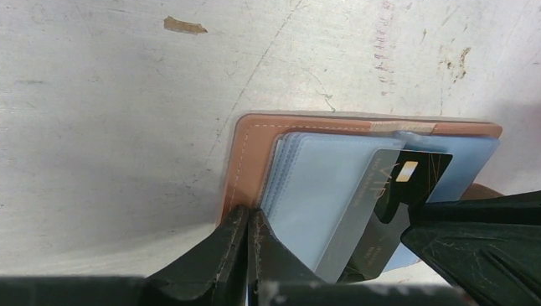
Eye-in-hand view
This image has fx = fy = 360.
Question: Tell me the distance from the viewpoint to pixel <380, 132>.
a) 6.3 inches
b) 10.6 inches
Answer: a) 6.3 inches

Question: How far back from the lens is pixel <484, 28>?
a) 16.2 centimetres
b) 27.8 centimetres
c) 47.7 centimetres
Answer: a) 16.2 centimetres

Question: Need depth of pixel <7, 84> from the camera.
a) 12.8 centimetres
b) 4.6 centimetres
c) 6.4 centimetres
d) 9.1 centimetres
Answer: d) 9.1 centimetres

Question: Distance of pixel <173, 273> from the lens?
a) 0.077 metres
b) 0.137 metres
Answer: a) 0.077 metres

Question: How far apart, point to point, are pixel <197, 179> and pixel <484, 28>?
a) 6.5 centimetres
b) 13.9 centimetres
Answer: b) 13.9 centimetres

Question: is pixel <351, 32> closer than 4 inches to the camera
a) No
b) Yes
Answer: a) No

